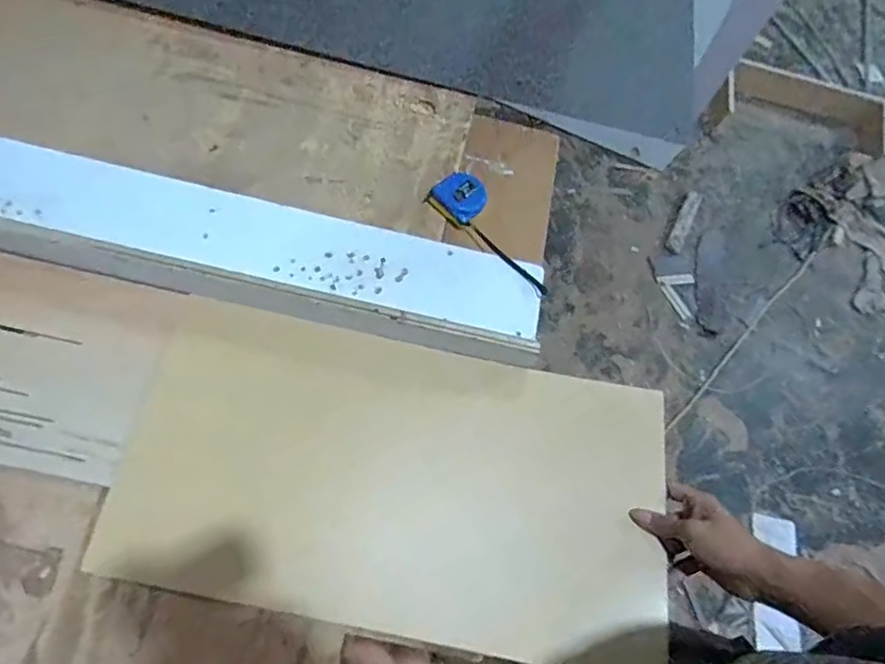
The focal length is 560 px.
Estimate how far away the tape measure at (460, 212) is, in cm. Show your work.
Opposite edges: (427, 192), (547, 291)
True span: about 20.5 cm
Span in pixels = sqrt((547 - 427)^2 + (291 - 192)^2) = 156 px
Distance from the camera = focal length * true span / span in pixels = 560 * 20.5 / 156 = 73.6 cm
